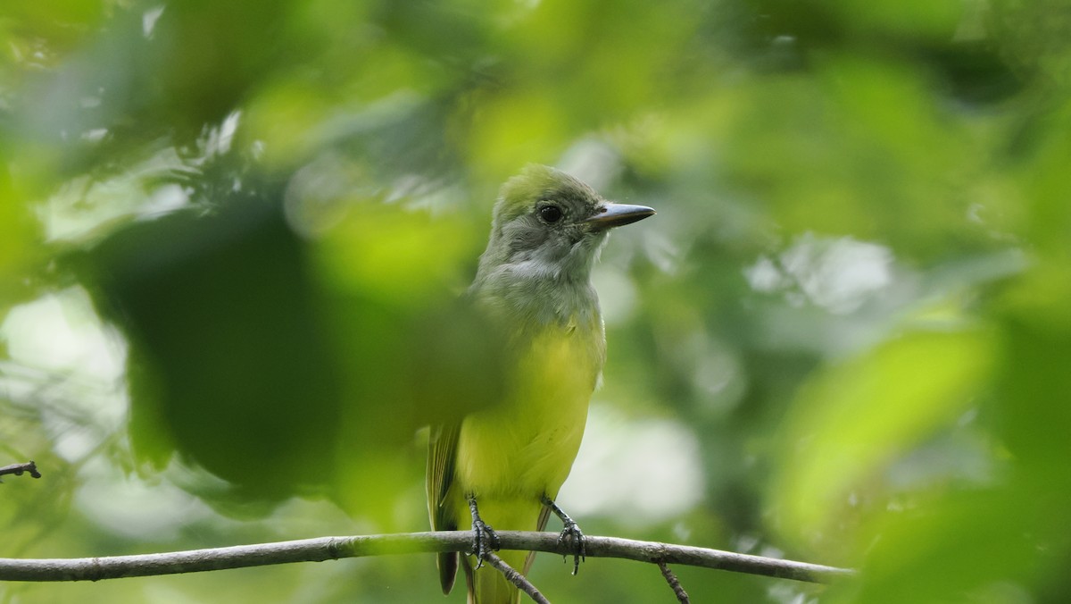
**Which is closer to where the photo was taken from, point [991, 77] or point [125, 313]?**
point [125, 313]

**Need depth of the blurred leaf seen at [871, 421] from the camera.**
0.361 meters

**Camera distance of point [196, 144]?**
0.351 meters

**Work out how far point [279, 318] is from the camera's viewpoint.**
0.334 meters

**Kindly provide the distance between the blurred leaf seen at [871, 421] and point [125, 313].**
0.175 meters

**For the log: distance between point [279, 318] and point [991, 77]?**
0.240 meters

